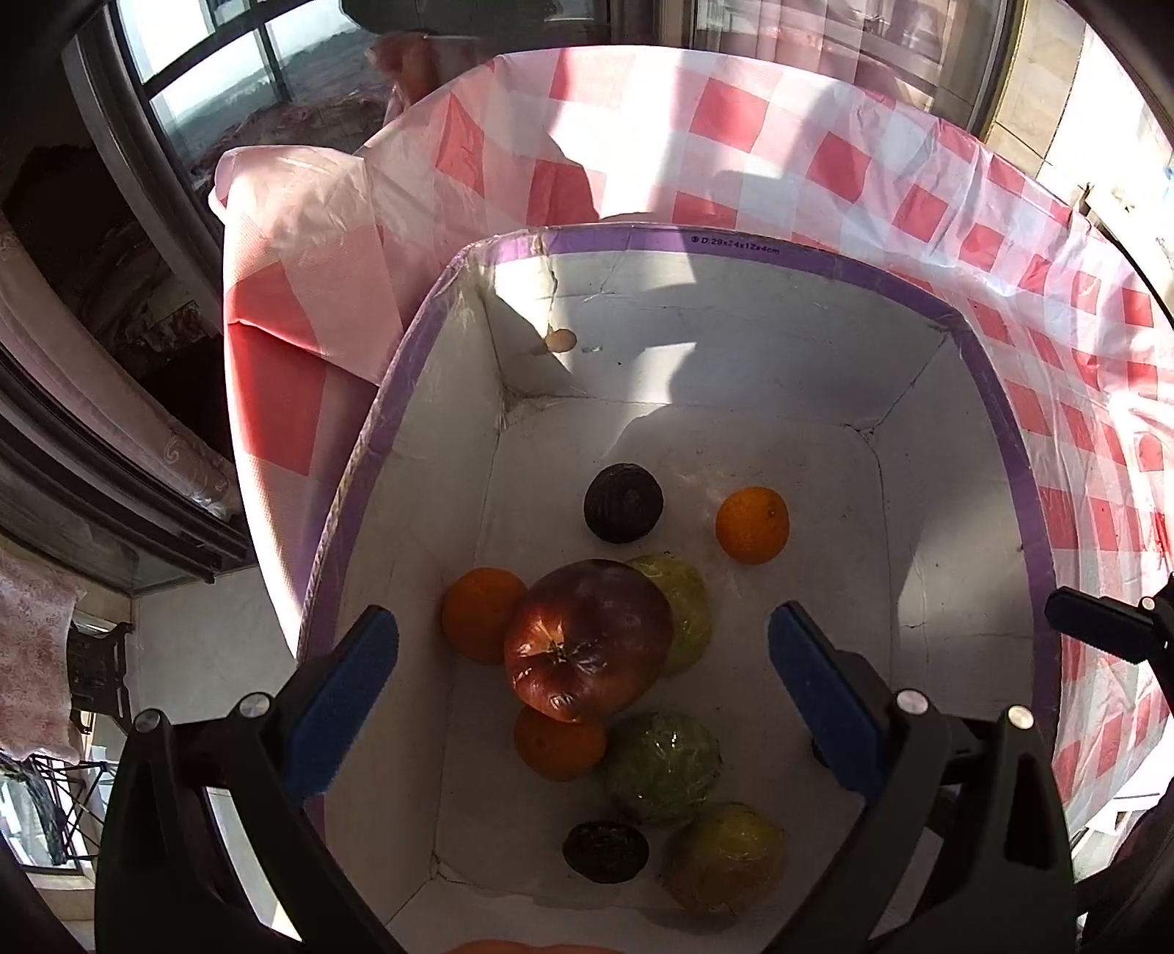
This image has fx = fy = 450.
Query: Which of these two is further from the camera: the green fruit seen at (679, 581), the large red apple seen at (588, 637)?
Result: Checking the green fruit seen at (679, 581) against the large red apple seen at (588, 637), the farther from the camera turns out to be the green fruit.
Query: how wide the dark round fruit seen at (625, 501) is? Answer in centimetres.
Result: The real-world width of the dark round fruit seen at (625, 501) is close to 3.7 cm.
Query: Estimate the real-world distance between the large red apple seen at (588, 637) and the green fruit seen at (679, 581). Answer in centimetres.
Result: The green fruit seen at (679, 581) lies at a distance from the large red apple seen at (588, 637) of about 7.1 cm.
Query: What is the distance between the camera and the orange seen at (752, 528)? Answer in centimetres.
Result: The estimated depth of the orange seen at (752, 528) from the camera is 20.5 cm.
